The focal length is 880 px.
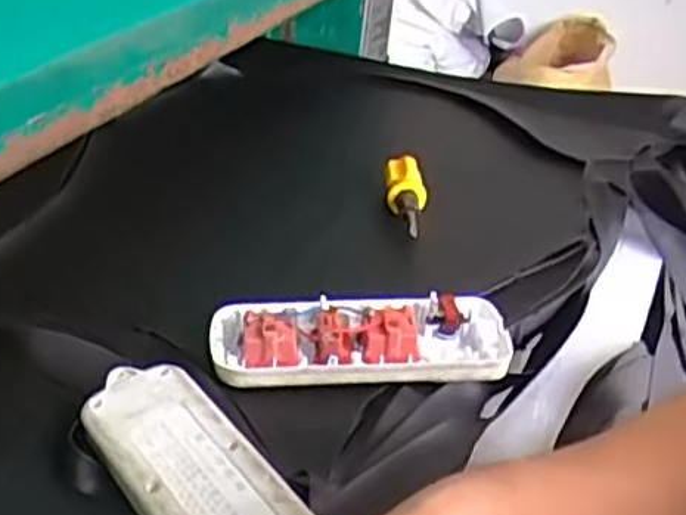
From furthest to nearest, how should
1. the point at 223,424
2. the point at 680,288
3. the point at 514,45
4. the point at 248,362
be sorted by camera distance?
the point at 514,45, the point at 680,288, the point at 248,362, the point at 223,424

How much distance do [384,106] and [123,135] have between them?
0.261 metres

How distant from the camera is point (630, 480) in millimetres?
298

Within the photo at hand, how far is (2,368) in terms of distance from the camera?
456 mm

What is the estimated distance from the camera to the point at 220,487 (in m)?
0.371

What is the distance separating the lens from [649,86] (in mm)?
2295

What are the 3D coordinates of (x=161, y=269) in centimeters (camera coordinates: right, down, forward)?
(-19.7, 1.3, 94.7)

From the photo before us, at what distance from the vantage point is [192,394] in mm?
421

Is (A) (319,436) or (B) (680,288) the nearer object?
(A) (319,436)

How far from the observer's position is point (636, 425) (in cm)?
32.4

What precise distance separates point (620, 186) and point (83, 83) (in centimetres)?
40.9

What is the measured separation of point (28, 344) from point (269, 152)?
46.9 centimetres

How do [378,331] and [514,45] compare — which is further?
[514,45]

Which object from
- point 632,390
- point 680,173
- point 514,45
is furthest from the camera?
point 514,45

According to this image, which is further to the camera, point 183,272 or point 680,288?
point 183,272

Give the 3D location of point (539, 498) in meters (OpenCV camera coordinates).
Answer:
(0.063, 0.077, 0.285)

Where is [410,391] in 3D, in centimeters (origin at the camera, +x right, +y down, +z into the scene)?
(3.5, 7.0, 46.4)

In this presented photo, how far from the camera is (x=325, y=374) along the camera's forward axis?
1.496ft

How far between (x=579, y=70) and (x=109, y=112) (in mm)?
1396

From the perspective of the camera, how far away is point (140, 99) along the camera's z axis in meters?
0.584

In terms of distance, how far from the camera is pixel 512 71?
2.047m

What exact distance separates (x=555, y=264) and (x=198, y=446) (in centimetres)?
29.0

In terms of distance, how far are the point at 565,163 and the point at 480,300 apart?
0.267 m
